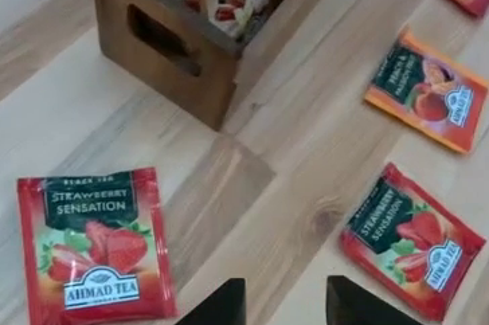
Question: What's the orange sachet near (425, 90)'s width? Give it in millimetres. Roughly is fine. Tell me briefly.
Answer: Just about 73 mm.

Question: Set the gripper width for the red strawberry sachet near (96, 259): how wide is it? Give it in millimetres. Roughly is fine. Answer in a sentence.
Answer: It's about 63 mm across.

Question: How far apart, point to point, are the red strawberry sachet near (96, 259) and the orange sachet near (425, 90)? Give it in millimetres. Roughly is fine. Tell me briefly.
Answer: Just about 223 mm.

